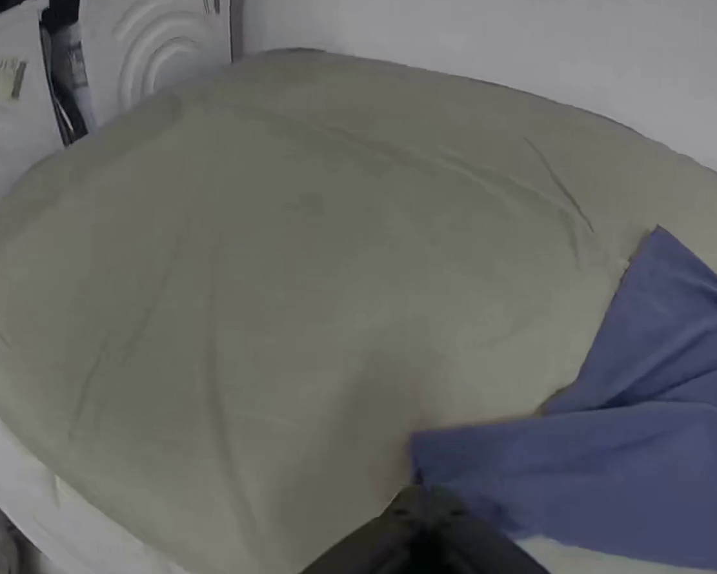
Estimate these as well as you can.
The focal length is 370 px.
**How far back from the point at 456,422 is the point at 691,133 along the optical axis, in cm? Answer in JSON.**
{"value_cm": 55.3}

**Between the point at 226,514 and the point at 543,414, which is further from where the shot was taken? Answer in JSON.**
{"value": "point at 543,414"}

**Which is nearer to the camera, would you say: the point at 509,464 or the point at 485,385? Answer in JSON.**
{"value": "point at 509,464"}

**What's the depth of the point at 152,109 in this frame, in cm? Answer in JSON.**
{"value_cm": 62.9}

